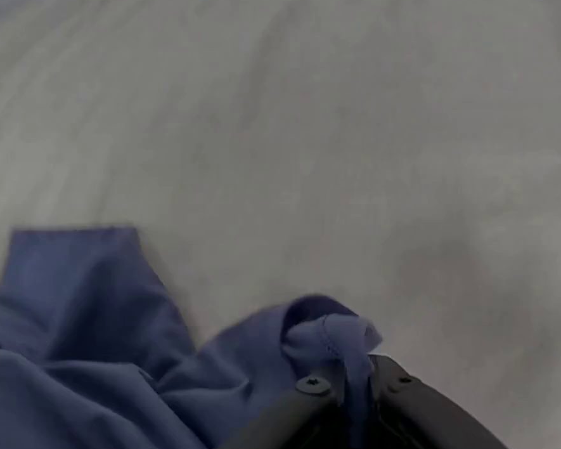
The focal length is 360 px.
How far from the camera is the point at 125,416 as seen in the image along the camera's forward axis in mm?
142

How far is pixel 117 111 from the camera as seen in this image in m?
0.304

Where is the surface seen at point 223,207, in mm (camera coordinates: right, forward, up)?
(-35, 219, 10)

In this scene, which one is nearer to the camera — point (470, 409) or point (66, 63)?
point (470, 409)

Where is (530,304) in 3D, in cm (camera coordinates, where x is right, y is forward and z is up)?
(12.1, 14.5, -4.2)

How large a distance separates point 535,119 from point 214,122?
0.237m

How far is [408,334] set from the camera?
15.6 cm

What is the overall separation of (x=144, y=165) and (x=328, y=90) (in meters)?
0.148

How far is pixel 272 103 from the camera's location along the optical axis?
0.863 feet

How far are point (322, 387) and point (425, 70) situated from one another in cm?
25.8

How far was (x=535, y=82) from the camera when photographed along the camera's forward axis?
22.5 centimetres

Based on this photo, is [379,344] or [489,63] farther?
[489,63]

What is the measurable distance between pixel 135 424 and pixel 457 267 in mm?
171

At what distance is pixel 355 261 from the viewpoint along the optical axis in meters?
0.182

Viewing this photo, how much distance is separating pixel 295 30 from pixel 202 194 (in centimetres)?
20.9

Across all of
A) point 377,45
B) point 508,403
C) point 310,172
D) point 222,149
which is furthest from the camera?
point 377,45

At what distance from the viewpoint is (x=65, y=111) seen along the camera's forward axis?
33.0 cm

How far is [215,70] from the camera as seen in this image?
1.011 feet

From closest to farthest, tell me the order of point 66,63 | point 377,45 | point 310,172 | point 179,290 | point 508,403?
point 508,403 < point 179,290 < point 310,172 < point 377,45 < point 66,63

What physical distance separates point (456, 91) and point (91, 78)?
14.79 inches

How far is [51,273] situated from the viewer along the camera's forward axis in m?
0.206

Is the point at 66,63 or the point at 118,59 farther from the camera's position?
the point at 66,63

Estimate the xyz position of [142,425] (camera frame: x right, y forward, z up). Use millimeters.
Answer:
(-65, 139, -87)
